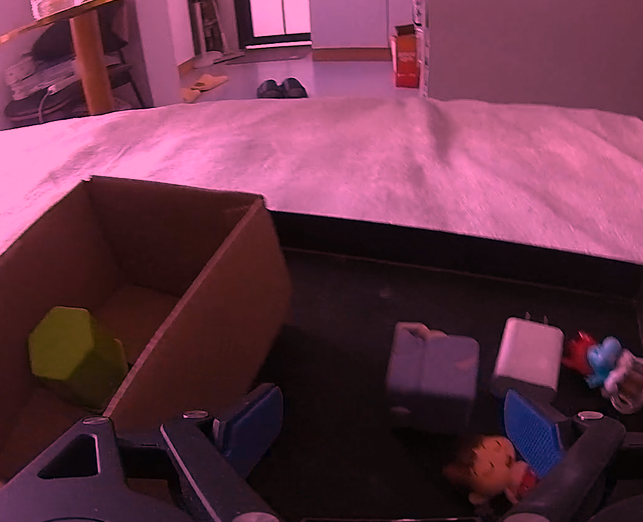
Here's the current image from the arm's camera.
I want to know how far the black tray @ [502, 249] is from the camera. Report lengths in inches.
11.5 in
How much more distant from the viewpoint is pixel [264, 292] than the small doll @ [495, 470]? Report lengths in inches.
2.7 in
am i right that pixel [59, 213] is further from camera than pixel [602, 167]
no
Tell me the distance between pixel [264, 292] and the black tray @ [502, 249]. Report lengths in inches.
6.3 in
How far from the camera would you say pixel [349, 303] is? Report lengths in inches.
12.0 in
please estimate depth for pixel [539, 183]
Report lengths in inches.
16.5 in
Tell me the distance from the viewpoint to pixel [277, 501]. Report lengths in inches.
7.9 in
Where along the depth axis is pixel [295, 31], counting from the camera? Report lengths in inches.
117.9 in
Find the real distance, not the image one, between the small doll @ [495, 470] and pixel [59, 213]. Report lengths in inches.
11.5 in
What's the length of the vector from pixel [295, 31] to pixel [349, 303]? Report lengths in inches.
124.7 in
